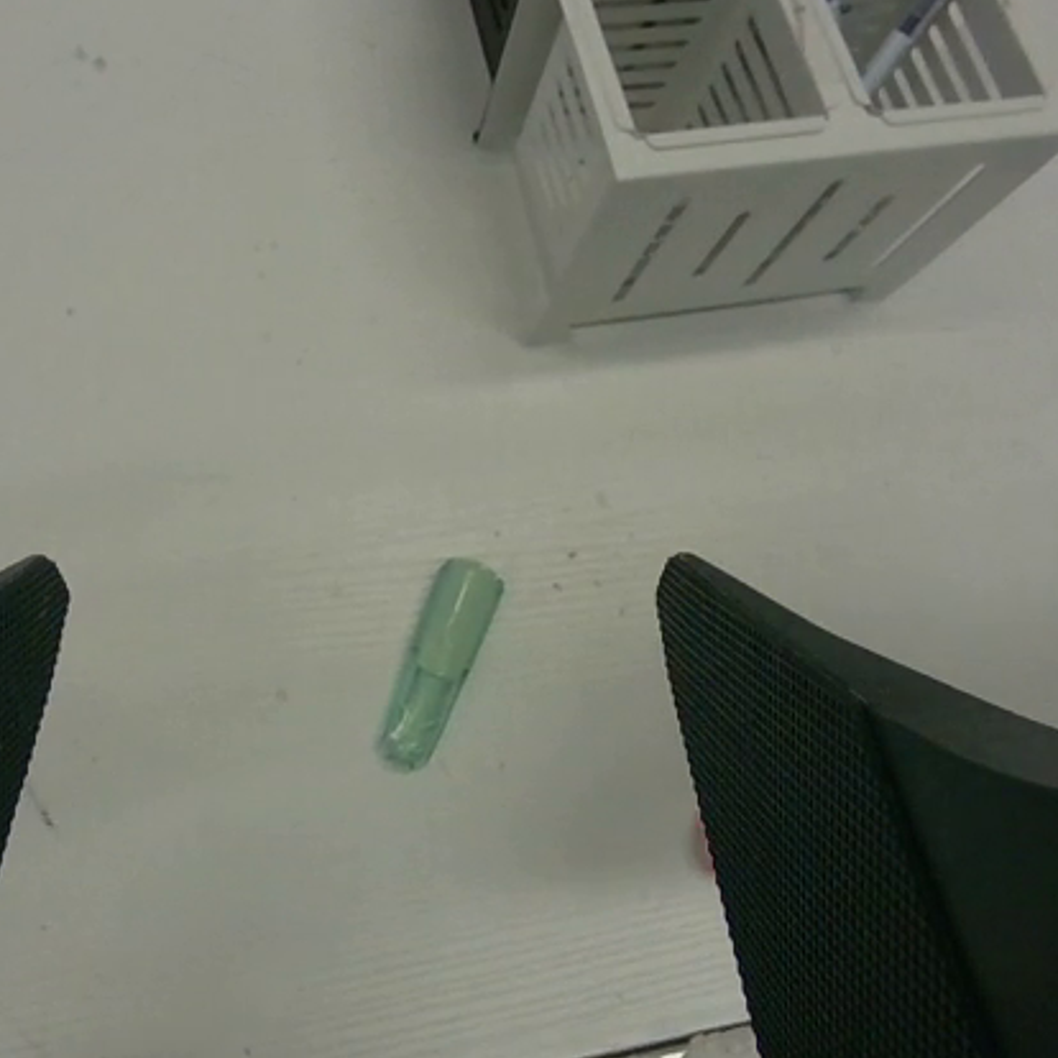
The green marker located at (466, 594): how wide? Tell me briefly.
25 millimeters or so.
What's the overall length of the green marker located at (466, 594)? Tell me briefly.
Looks like 86 millimeters.
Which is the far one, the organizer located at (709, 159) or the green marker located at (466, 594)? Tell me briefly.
Looks like the green marker.
